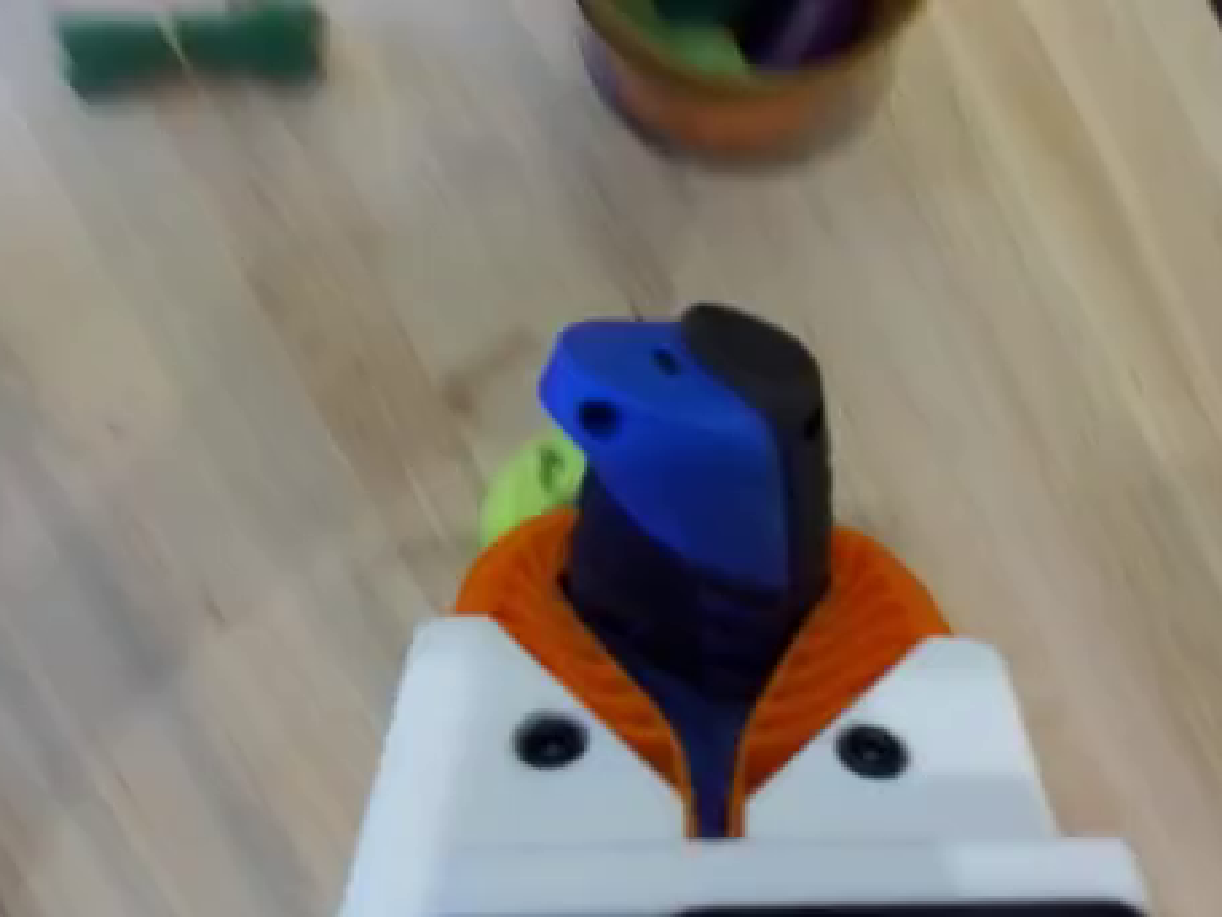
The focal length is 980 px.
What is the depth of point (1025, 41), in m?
0.484
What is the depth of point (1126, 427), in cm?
48.9
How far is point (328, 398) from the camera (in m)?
0.427
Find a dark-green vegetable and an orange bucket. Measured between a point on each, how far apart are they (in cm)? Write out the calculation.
Dark-green vegetable: pixel (188, 44), depth ≈ 40.9 cm
Orange bucket: pixel (735, 92), depth ≈ 39.7 cm
Gap across the image ≈ 22.9 cm
Depth gap = 40.9 − 39.7 = 1.2 cm
Distance = √(gap across the image² + depth gap²) = √(22.9² + 1.2²) = 22.9 cm
